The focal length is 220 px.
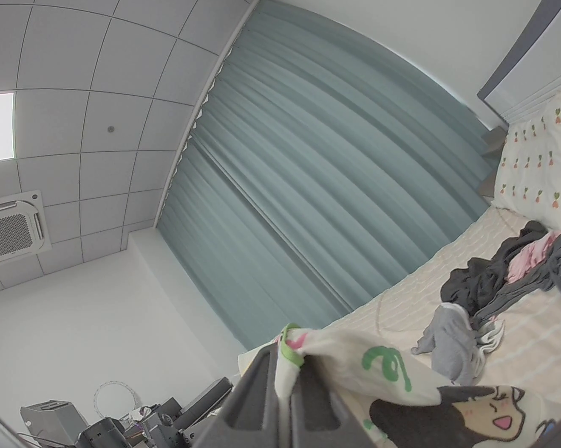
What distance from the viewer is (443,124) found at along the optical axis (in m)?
1.181

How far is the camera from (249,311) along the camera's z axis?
2.439 metres

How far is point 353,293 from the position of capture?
172.7 centimetres

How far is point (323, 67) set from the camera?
1477mm

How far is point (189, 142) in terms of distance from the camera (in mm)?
2405

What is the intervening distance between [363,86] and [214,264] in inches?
93.21

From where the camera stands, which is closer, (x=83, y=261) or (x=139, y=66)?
(x=139, y=66)

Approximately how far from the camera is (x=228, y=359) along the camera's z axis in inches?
95.47

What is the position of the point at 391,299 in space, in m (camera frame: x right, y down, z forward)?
(0.634, 0.428, 1.133)

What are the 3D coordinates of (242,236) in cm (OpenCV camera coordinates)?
(-39.2, 12.4, 224.1)

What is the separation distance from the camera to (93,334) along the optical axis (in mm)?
1972

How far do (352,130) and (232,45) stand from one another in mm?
1548

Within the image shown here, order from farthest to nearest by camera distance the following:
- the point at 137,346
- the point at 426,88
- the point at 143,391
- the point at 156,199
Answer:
the point at 156,199, the point at 137,346, the point at 143,391, the point at 426,88

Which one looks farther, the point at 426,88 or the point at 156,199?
the point at 156,199

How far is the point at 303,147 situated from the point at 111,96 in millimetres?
1719

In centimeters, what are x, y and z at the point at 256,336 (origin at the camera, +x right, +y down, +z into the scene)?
(-29.6, 137.0, 248.1)

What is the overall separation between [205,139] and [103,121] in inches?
41.45

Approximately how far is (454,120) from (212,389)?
334.2 cm

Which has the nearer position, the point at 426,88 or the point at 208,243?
the point at 426,88

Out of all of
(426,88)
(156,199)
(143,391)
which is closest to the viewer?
(426,88)

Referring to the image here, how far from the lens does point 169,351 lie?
2395 millimetres

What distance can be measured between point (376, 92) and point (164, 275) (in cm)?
313.6

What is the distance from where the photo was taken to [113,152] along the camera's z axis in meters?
1.818
